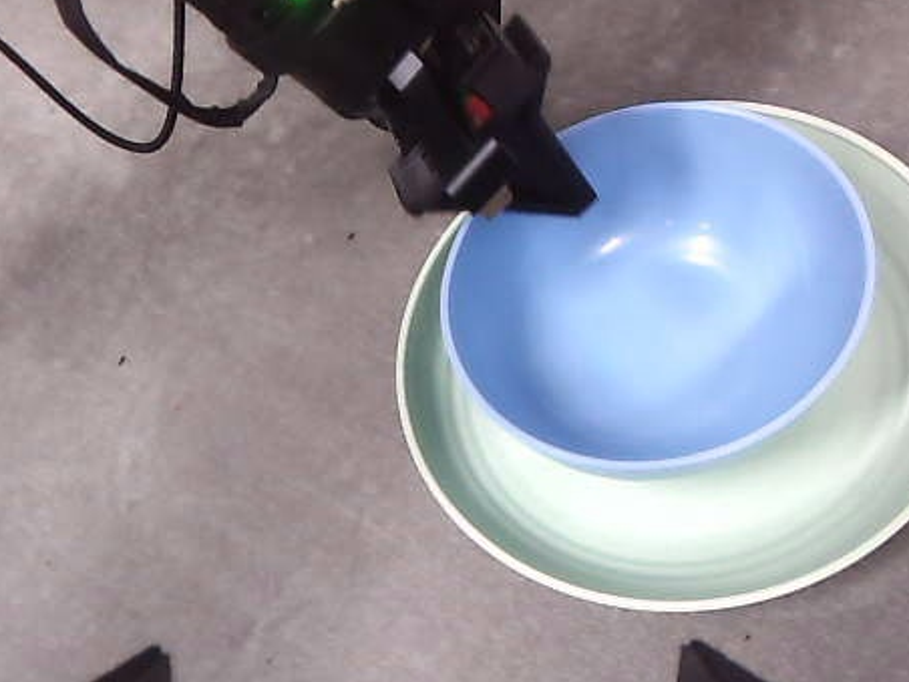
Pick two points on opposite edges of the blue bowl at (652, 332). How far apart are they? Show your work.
True size ≈ 13.3 cm
Opposite edges: (511, 430), (817, 150)
Size in the image = √((817 - 511)² + (430 - 150)²) = 415 px
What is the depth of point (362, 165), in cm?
42.7
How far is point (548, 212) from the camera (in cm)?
34.4
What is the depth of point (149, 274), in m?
0.440
